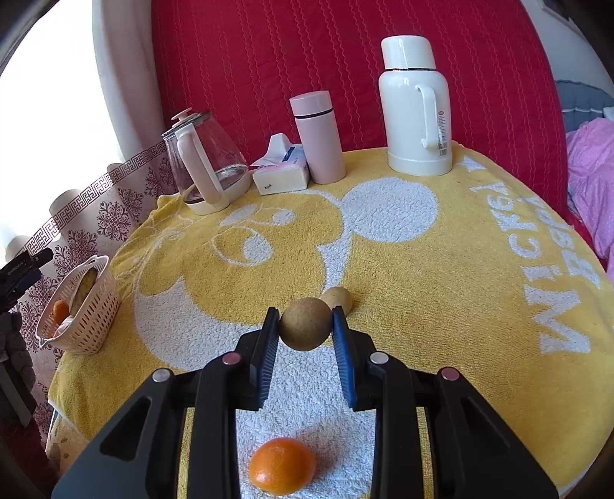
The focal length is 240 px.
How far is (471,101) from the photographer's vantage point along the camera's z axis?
52.7cm

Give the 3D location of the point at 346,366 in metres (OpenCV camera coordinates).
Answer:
(0.015, 0.040, 0.076)

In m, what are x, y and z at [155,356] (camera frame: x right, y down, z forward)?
(-0.157, 0.108, 0.195)

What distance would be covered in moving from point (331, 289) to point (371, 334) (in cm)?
4.9

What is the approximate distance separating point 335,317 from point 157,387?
83 millimetres

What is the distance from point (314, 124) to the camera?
1.065 ft

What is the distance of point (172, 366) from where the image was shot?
18.4 cm

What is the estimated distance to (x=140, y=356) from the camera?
0.198m

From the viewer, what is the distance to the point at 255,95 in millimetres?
682

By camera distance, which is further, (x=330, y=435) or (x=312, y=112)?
(x=312, y=112)

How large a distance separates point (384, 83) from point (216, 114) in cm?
68.9

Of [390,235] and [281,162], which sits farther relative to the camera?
[281,162]

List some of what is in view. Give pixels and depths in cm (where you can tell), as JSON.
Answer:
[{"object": "glossy orange", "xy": [282, 465]}, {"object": "terry-towel-covered desk", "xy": [441, 276], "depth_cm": 19.1}]

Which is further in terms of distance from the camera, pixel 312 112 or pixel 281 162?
pixel 281 162

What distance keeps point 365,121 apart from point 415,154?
435 mm

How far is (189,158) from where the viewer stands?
307mm

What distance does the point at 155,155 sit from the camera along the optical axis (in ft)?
2.530

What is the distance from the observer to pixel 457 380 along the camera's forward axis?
0.198 feet
